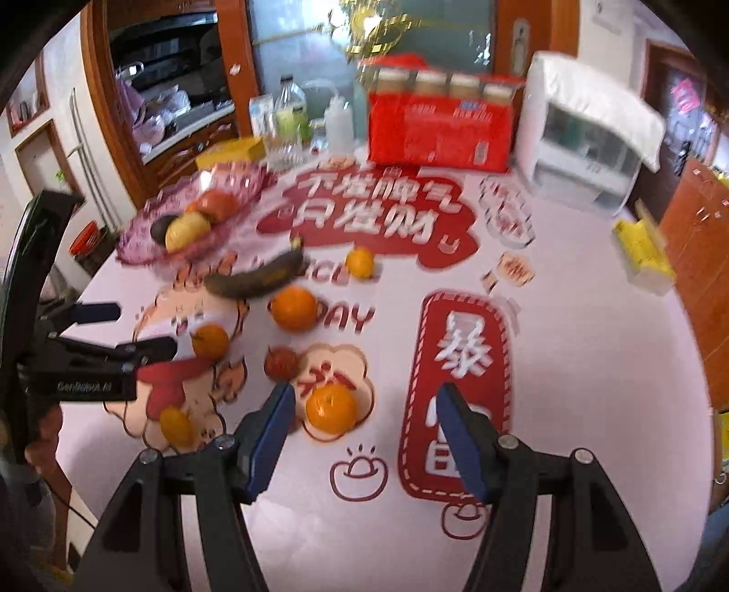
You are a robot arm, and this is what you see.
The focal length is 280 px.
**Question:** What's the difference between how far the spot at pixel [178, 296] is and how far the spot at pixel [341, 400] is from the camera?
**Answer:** 4.5 inches, approximately.

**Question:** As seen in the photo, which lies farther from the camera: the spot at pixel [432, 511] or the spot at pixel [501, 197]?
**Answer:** It would be the spot at pixel [501, 197].

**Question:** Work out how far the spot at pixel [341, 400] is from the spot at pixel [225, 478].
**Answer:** Roughly 5.5 inches.

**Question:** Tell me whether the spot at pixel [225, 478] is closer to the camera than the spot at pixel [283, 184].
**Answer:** Yes

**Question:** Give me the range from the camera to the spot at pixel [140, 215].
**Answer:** It's about 13.9 inches away.

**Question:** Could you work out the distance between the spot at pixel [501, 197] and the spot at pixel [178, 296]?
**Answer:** I'd say 21.1 inches.

